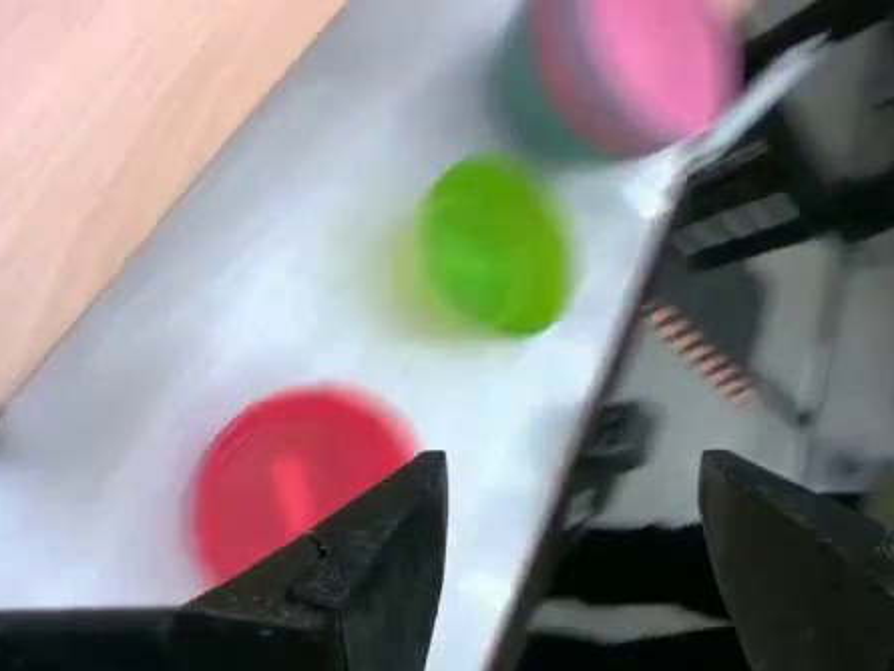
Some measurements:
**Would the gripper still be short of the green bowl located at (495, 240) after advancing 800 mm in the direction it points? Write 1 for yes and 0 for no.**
0

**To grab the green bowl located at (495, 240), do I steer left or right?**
I'm going with left.

